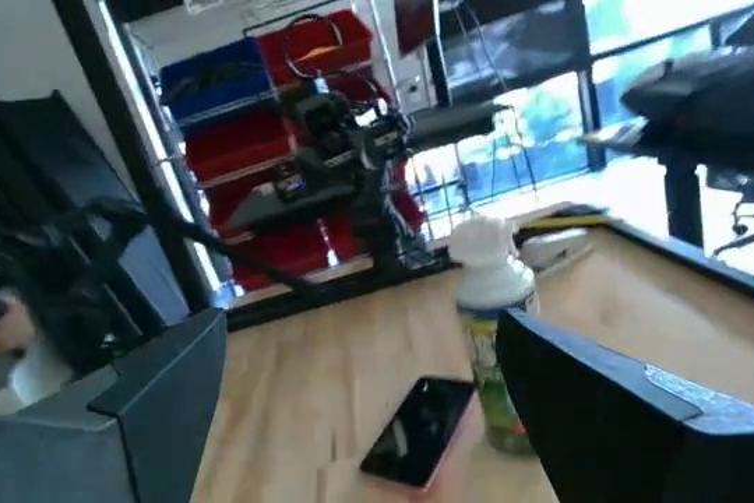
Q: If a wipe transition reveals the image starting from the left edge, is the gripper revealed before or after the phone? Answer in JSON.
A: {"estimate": "before"}
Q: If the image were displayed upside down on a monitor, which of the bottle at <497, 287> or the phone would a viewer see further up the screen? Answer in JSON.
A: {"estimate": "the phone"}
